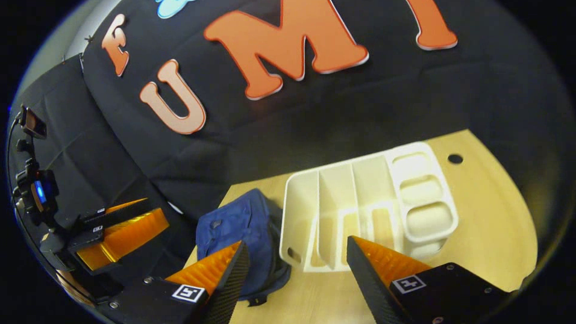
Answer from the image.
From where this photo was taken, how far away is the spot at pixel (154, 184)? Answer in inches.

It's 31.7 inches away.

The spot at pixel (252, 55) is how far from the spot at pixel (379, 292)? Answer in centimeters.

About 55.1 centimeters.

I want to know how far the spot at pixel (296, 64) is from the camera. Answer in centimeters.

It's 44.2 centimeters away.

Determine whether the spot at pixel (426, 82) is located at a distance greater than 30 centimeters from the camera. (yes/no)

Yes.

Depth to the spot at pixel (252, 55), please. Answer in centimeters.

Depth: 43.0 centimeters.

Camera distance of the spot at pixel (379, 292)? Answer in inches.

About 2.7 inches from the camera.

